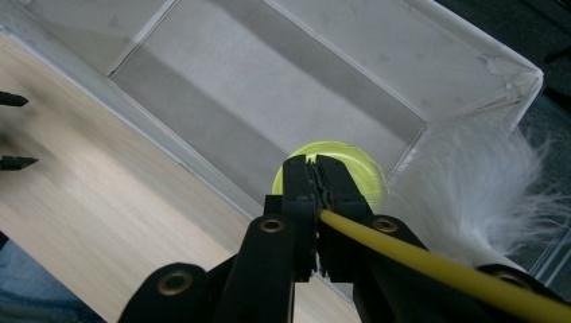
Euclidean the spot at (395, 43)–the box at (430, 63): 0.051 metres.
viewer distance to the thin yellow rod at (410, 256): 0.060 metres.
